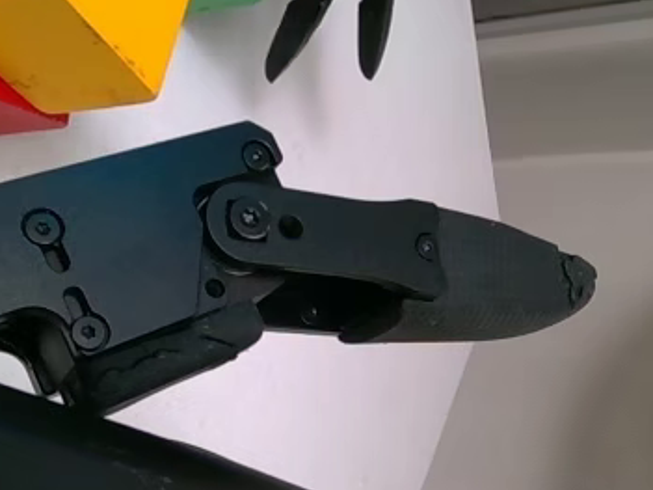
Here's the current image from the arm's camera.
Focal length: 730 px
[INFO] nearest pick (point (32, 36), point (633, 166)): point (32, 36)
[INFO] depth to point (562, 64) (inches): 93.7
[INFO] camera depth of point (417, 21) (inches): 27.9
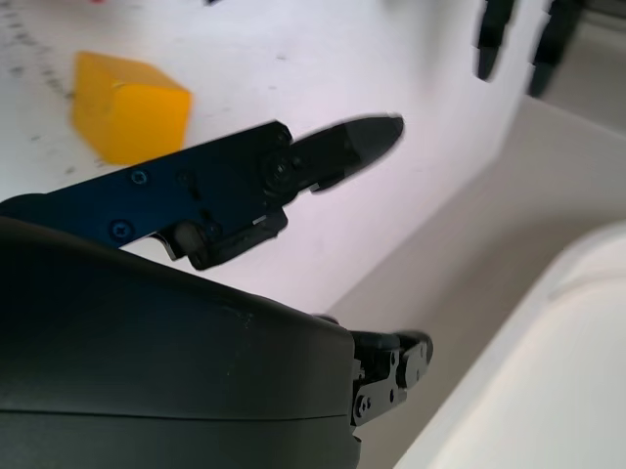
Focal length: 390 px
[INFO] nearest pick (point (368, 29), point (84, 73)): point (84, 73)
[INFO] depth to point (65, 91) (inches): 8.8
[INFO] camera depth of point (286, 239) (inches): 19.7
